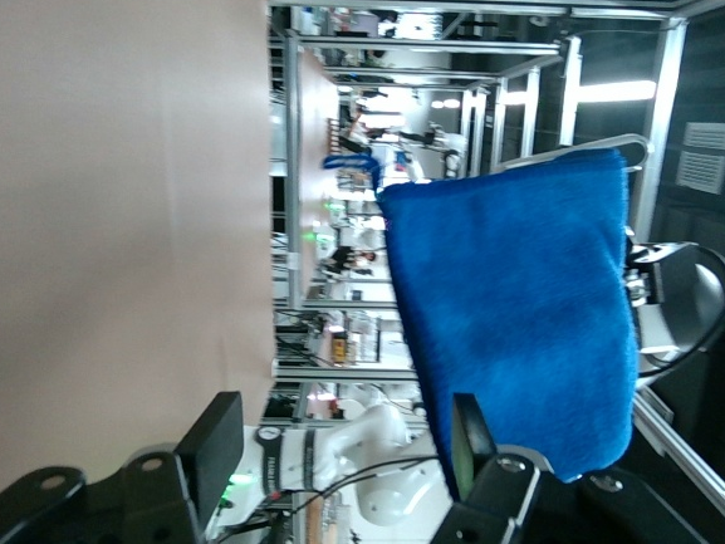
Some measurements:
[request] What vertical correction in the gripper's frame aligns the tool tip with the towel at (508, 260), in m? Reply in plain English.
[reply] The TCP, moving up or down in the tool frame to center on the towel at (508, 260), needs to go 0.051 metres up.
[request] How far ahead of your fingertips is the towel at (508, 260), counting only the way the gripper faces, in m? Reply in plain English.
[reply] Along where the gripper points, the separation between its tips and the towel at (508, 260) is 0.064 metres.
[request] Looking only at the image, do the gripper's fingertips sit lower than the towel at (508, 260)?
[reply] Yes.
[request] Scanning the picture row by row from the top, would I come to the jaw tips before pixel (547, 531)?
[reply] Yes.
